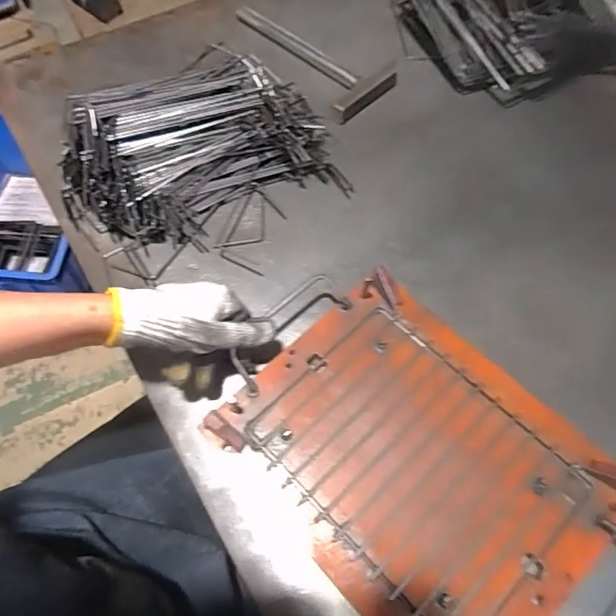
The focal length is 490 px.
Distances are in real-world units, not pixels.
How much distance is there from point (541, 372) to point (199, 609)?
412 millimetres

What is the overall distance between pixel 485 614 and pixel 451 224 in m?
0.39

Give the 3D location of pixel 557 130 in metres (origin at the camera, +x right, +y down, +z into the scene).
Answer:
(0.309, -0.220, 0.642)

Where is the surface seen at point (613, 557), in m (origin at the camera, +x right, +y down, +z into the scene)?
(0.246, 0.201, 0.396)

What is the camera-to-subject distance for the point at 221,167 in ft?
1.88

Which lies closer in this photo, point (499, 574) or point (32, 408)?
point (499, 574)

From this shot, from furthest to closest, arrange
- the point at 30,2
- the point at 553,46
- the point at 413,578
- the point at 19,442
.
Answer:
the point at 30,2 → the point at 19,442 → the point at 553,46 → the point at 413,578

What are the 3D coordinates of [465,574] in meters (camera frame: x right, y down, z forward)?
(0.126, 0.215, 0.387)

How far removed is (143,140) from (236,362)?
299 mm

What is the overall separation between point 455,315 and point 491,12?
1.383 feet

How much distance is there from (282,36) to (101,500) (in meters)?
0.66

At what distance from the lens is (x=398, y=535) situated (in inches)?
15.74

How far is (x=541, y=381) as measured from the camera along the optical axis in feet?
1.53

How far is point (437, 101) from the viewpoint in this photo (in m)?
0.67

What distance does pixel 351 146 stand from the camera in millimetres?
627

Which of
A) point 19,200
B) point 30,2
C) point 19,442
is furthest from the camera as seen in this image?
point 30,2

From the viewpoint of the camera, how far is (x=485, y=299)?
20.39 inches

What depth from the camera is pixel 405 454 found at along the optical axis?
431 mm

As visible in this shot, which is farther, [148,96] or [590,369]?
[148,96]

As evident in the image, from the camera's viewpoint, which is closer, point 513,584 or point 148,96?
point 513,584

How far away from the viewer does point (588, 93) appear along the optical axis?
67.7 cm

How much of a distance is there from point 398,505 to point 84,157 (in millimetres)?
488

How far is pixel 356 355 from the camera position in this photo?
476mm
